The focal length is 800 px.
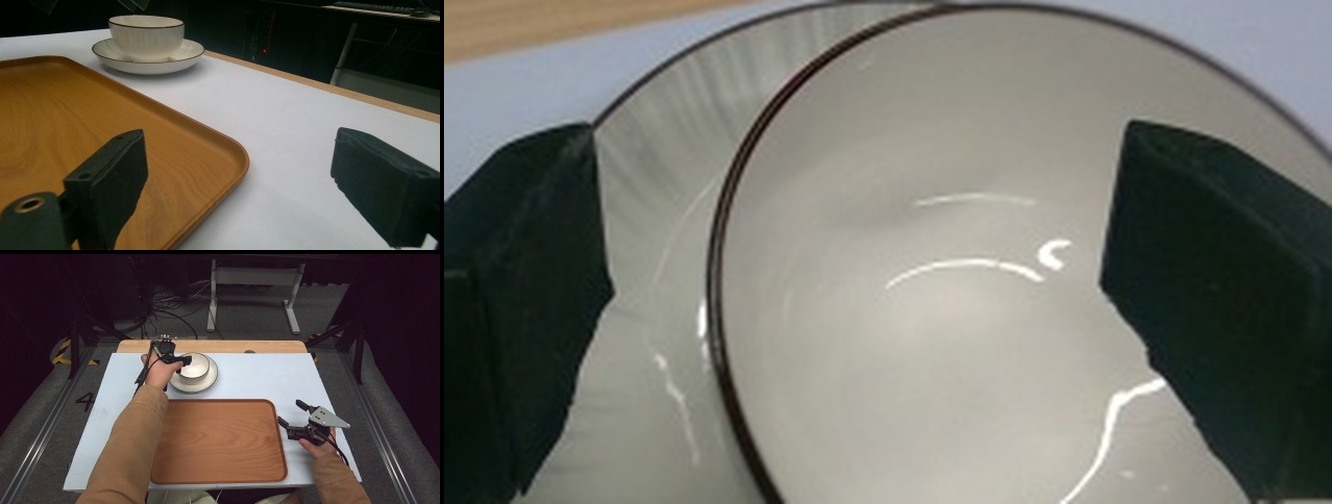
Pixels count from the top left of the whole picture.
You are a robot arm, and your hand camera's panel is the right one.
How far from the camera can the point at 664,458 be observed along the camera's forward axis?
160mm

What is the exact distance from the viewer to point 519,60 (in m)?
0.20

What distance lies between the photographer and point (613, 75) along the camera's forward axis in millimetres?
205

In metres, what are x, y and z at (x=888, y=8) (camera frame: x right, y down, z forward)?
(0.000, -0.060, 0.195)

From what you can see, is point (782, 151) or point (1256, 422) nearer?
point (1256, 422)

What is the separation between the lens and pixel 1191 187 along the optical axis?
0.10m

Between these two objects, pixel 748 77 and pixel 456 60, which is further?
pixel 456 60

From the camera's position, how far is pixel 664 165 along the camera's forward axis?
0.17 metres

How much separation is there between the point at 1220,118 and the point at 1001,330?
0.07 meters

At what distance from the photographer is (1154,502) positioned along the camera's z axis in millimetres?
182

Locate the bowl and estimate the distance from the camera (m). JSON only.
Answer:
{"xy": [979, 385], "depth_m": 0.186}

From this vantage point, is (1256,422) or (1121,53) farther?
(1121,53)

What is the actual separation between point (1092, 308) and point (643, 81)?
11.8cm

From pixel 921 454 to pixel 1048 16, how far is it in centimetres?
9.5

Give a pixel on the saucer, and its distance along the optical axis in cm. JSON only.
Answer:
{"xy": [658, 234], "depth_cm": 17.5}

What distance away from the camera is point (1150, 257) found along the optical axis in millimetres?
110

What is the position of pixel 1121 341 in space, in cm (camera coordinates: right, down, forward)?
(5.5, 2.1, 19.8)

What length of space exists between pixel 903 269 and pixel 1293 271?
0.10m

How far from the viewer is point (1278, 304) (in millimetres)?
89
